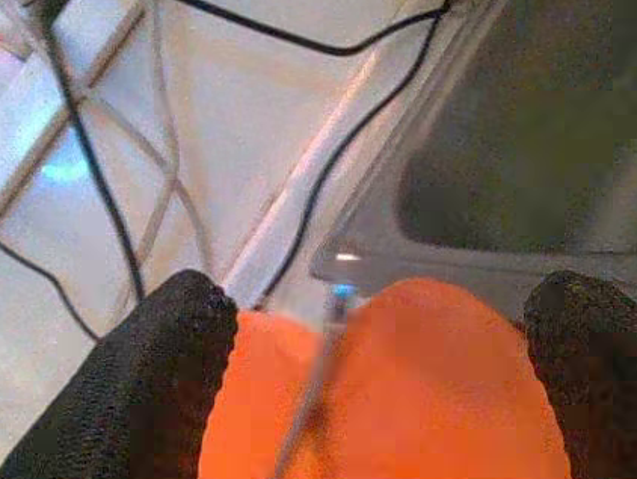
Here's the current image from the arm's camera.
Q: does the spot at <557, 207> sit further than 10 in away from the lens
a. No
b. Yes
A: b. Yes
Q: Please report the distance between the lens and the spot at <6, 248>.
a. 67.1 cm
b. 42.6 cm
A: b. 42.6 cm
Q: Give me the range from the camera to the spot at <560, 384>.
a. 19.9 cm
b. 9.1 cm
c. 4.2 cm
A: b. 9.1 cm
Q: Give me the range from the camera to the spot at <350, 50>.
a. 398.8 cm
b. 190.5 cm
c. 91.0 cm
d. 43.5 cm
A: d. 43.5 cm
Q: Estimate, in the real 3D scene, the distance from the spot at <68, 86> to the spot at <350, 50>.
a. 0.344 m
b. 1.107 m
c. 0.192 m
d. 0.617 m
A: c. 0.192 m
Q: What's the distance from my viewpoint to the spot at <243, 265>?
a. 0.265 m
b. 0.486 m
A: b. 0.486 m
